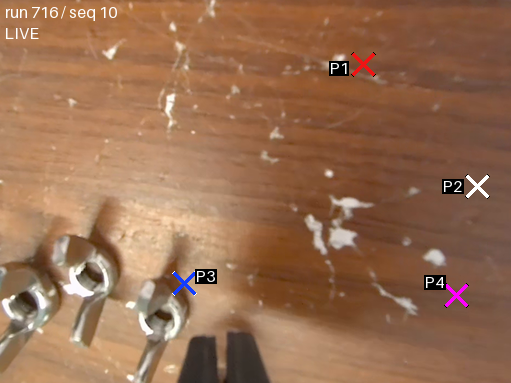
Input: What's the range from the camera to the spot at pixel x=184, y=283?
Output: 11.9 cm
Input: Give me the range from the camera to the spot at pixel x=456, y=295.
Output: 10.9 cm
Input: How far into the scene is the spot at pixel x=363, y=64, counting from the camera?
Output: 9.3 cm
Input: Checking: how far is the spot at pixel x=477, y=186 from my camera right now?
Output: 9.9 cm
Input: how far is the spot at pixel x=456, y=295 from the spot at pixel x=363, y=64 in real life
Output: 6.2 cm
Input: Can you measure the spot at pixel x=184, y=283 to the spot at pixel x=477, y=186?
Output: 8.4 cm
